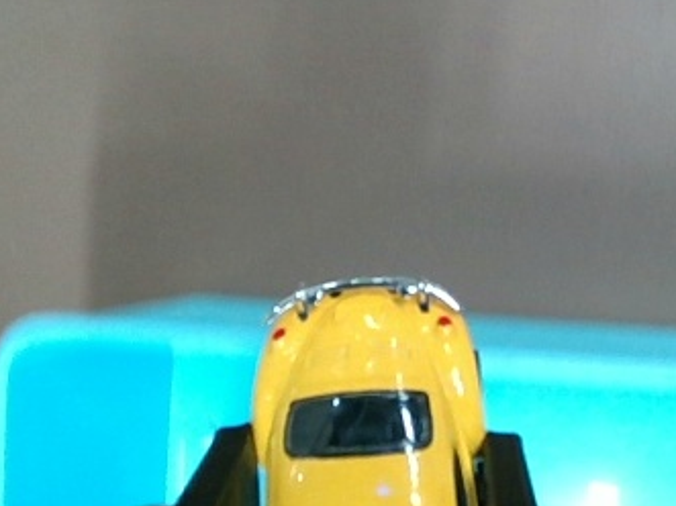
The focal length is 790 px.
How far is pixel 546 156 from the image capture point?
287 millimetres

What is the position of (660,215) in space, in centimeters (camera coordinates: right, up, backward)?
(12.0, 1.4, -28.2)

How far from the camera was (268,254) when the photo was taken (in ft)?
1.010

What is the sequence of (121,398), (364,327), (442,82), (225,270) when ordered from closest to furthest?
(364,327)
(121,398)
(442,82)
(225,270)

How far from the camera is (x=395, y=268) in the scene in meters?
0.300

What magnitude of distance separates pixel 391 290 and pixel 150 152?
179 mm

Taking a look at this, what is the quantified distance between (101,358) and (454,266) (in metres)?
0.126

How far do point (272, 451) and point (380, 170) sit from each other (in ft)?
0.542

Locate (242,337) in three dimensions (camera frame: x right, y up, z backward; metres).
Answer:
(-0.024, -0.022, -0.213)

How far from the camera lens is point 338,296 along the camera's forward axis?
0.528 ft

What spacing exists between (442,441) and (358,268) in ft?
0.535

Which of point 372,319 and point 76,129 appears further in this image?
point 76,129

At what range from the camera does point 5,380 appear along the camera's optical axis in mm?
205

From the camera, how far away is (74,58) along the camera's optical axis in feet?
1.027

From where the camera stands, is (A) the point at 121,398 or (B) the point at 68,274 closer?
(A) the point at 121,398

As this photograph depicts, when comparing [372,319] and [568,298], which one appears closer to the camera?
[372,319]

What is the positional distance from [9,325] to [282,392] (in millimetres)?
211

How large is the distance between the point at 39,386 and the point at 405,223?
0.138 meters

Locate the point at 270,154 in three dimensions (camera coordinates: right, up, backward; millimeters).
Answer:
(-25, 38, -304)

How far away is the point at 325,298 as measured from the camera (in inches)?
6.37

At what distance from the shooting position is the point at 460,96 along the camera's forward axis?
29.0 cm

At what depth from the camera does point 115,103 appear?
1.024ft

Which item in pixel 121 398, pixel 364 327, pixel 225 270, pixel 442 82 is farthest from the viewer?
pixel 225 270
